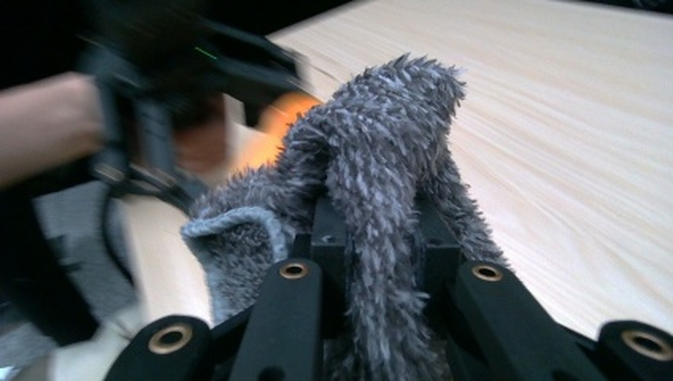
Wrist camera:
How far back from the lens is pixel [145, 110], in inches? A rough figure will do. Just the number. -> 7
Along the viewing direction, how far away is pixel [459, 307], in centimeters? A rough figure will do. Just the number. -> 7
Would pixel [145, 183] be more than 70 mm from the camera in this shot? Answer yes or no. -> Yes.
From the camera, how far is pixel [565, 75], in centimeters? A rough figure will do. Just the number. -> 34
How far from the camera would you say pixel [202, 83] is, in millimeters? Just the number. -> 191
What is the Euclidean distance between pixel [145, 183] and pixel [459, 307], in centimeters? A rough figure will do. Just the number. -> 15
